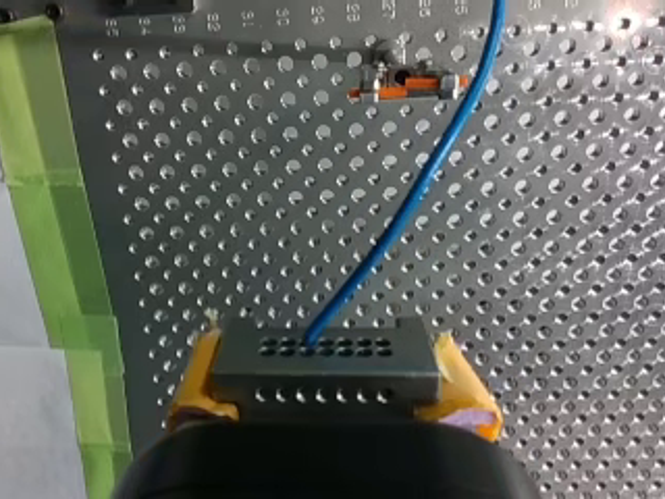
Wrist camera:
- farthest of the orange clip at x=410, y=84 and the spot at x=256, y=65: The spot at x=256, y=65.
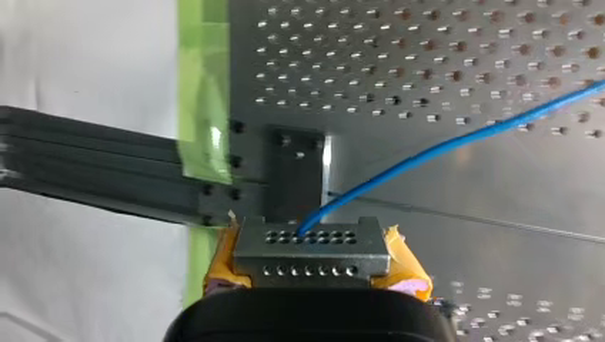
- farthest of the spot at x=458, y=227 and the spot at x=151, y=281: The spot at x=151, y=281.
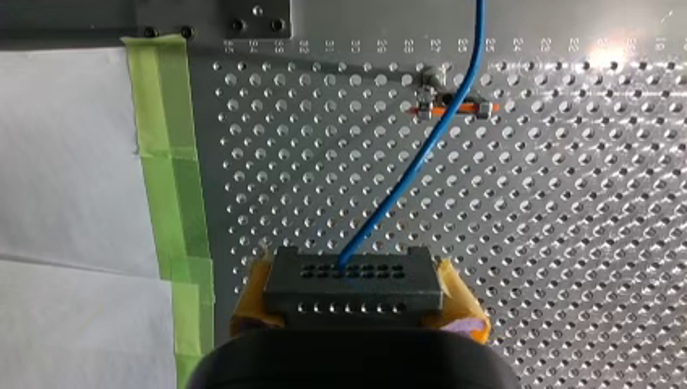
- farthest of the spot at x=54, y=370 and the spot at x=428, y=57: The spot at x=54, y=370.
